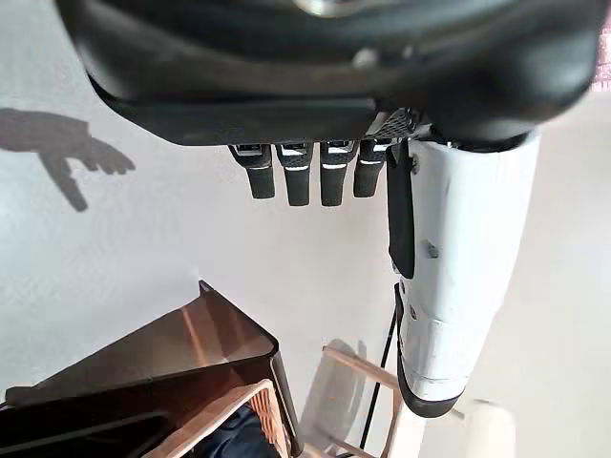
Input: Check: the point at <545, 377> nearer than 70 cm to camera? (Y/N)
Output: N.
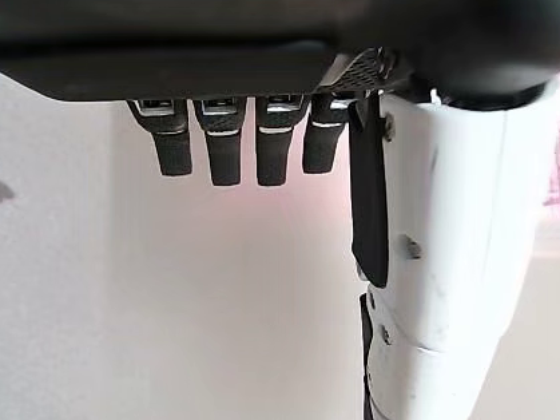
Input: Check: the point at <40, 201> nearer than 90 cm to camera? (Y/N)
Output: Y.
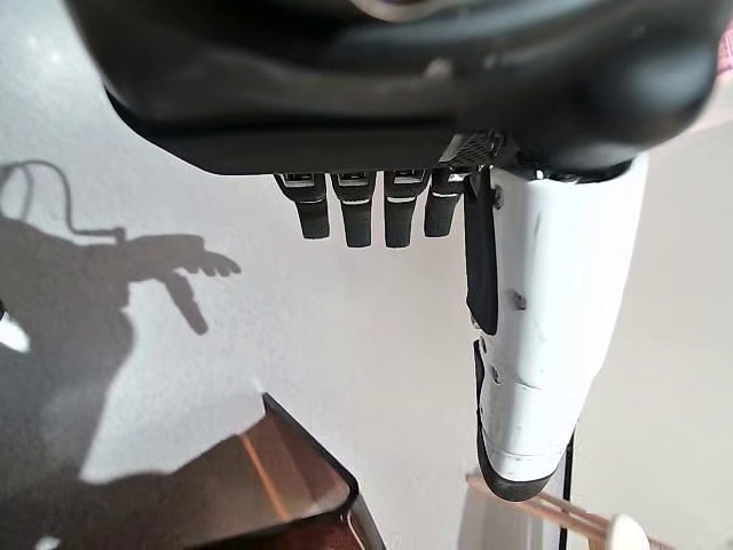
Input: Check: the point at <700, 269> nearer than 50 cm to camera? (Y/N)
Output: N.
